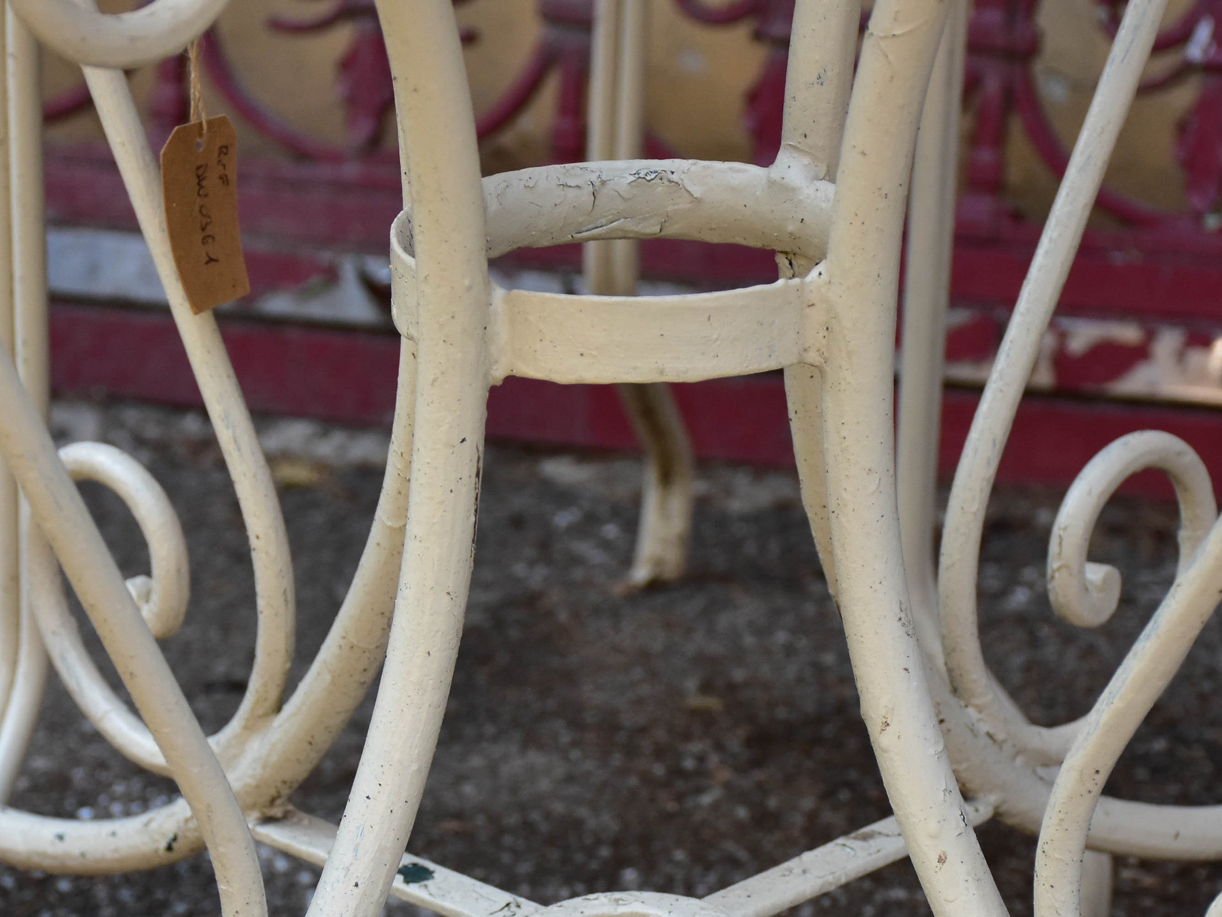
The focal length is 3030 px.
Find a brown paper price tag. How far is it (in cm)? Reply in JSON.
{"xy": [205, 210], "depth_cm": 118.9}
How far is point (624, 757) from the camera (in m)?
1.742
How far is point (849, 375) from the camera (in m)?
1.108
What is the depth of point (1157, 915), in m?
1.546
